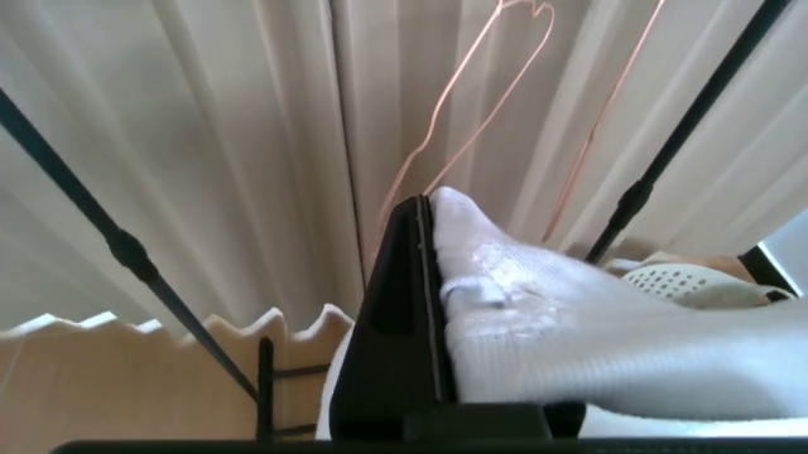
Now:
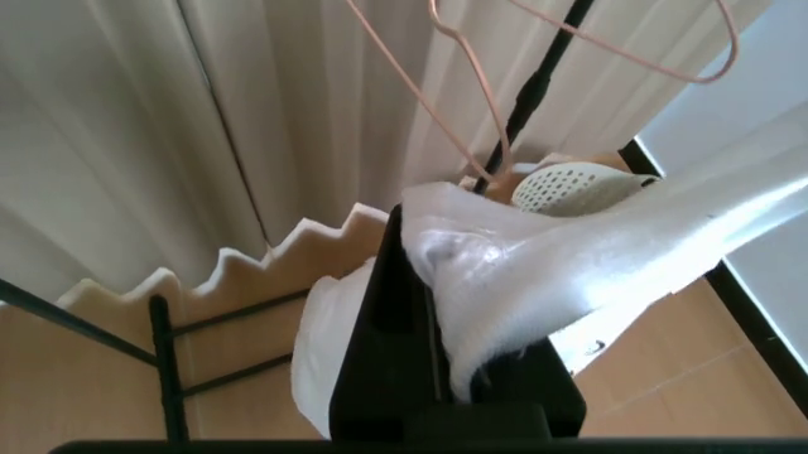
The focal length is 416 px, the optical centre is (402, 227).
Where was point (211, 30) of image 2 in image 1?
[360, 129]
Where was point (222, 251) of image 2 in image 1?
[327, 306]
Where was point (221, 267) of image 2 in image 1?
[322, 321]
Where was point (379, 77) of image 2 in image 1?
[488, 169]
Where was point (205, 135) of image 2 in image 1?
[337, 207]
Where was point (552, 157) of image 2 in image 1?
[658, 255]
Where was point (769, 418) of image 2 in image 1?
out of view
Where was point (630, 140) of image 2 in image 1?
[753, 247]
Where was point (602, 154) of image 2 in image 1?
[717, 258]
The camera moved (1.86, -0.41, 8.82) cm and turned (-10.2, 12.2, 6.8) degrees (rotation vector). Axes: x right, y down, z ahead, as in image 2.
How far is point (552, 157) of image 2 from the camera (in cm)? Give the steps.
Same point in image 1: (658, 255)
Lens distortion: small
Without the rotation = (658, 255) rotated by (10.2, -12.2, -6.8) degrees = (547, 159)
Shift in x = 547 - 552 = -5 px, too small to triangulate
Depth by eye ≈ 149.6 cm
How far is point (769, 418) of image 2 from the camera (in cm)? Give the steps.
Same point in image 1: out of view, so can't triangulate
Depth by eye ≈ 124.6 cm
